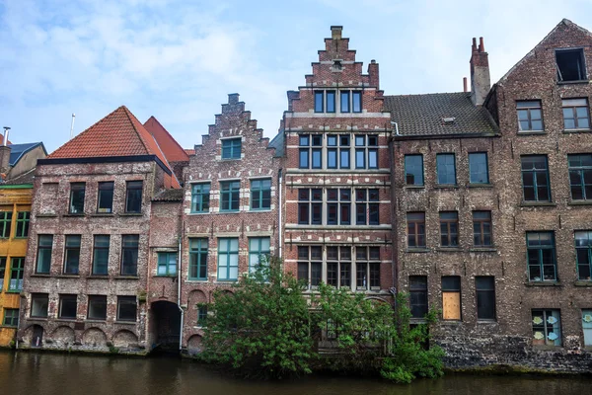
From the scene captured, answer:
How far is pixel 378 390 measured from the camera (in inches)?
627

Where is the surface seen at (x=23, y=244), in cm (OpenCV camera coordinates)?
(-1552, 267, 2492)

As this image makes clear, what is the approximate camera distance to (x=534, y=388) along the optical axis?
641 inches

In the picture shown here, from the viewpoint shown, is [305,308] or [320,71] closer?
[305,308]

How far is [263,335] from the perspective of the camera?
17.6 meters

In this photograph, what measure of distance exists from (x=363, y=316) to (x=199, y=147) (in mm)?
12193

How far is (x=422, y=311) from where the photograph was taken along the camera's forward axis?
1984 centimetres

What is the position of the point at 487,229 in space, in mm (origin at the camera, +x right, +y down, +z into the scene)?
(8734, 1459, 19938)

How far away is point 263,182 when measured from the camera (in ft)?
72.7

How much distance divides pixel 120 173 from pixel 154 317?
7982 mm

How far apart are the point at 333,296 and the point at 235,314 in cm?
417

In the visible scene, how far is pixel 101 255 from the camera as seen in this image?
23688mm

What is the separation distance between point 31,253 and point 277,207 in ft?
46.4

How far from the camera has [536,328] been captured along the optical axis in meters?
18.9

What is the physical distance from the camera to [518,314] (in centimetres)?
1886

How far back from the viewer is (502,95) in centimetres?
2061

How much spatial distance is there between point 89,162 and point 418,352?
19.6 meters

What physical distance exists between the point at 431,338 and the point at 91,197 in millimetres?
18924

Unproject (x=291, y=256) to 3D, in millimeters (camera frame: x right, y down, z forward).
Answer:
(-214, 2833, 21141)

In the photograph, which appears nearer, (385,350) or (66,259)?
(385,350)
